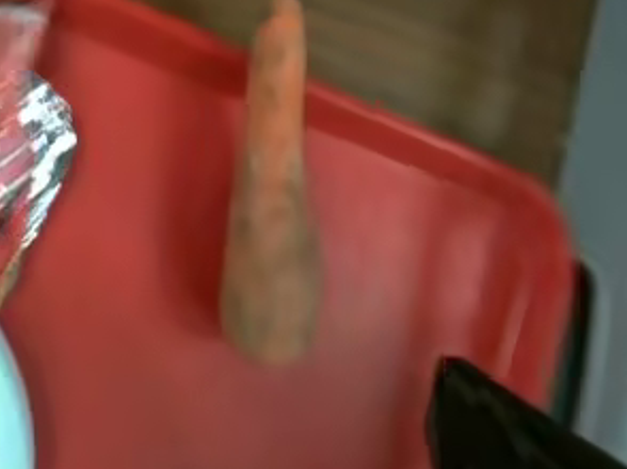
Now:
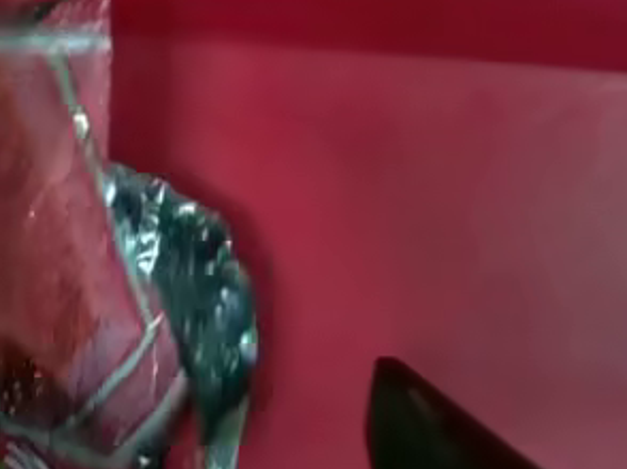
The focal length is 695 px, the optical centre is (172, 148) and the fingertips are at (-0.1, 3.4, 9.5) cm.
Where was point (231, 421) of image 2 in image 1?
[50, 192]
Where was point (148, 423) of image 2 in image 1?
[10, 186]
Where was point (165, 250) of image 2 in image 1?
[43, 110]
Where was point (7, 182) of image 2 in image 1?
out of view
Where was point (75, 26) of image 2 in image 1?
[33, 12]
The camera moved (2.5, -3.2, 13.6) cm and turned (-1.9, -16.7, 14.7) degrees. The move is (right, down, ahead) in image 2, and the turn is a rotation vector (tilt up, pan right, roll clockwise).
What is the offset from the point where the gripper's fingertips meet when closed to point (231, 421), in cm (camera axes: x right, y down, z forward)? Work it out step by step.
Match in image 1: (50, 192)
Lens distortion: small
Without the rotation = (50, 192) rotated by (1.9, 16.7, -14.7) degrees = (264, 172)
Parallax in y = 172 - 421 = -249 px
Pixels from centre = 172 - 148 = 24 px
Depth = (focal length * move down - pixels from centre * move ahead) / parallax = (695 * (-3.2) - 24 * 13.6) / (-249) = (-2224 - 326.4) / (-249) = -2550.4 / (-249) = 10.2 cm
Right of the camera = (x - centre x) * depth / focal length = (231 - 172) * 10.2 / 695 = 0.9 cm
Down from the camera = (y - centre y) * depth / focal length = (421 - 148) * 10.2 / 695 = 4.0 cm
Offset = (right, down, depth) - fingertips = (0.9, 4.0, 10.2) - (-0.1, 3.4, 9.5) = (1.0, 0.6, 0.7) cm
Would closing now pinch that exact spot? yes
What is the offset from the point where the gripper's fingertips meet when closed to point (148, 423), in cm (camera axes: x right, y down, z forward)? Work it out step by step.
Match in image 1: (10, 186)
Lens distortion: small
Without the rotation = (10, 186) rotated by (1.9, 16.7, -14.7) degrees = (225, 176)
Parallax in y = 176 - 423 = -247 px
Pixels from centre = 176 - 148 = 28 px
Depth = (focal length * move down - pixels from centre * move ahead) / parallax = (695 * (-3.2) - 28 * 13.6) / (-247) = (-2224 - 380.8) / (-247) = -2604.8 / (-247) = 10.5 cm
Right of the camera = (x - centre x) * depth / focal length = (148 - 172) * 10.5 / 695 = -0.4 cm
Down from the camera = (y - centre y) * depth / focal length = (423 - 148) * 10.5 / 695 = 4.2 cm
Offset = (right, down, depth) - fingertips = (-0.4, 4.2, 10.5) - (-0.1, 3.4, 9.5) = (-0.3, 0.8, 1.0) cm
Would closing now pinch that exact spot? maybe
